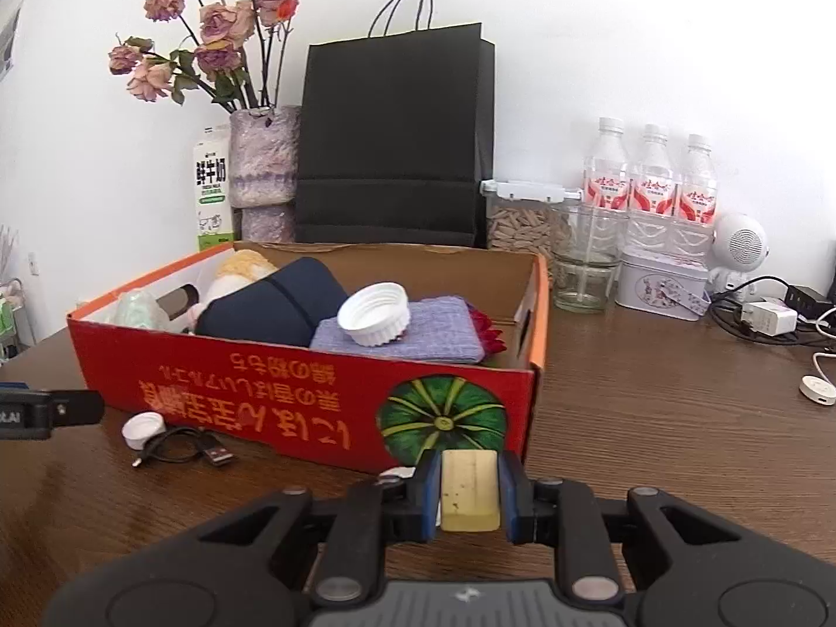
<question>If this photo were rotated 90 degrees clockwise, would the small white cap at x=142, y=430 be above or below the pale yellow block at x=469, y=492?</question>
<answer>above</answer>
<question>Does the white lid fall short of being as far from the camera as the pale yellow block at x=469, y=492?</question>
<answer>no</answer>
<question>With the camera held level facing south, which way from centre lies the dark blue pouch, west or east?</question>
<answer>east</answer>
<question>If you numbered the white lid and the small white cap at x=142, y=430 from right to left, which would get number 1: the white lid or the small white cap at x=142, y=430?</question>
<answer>the white lid</answer>
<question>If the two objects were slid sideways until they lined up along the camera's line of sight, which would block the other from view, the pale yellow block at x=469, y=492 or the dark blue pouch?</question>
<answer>the pale yellow block</answer>
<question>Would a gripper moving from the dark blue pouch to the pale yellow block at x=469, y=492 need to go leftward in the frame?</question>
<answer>no</answer>
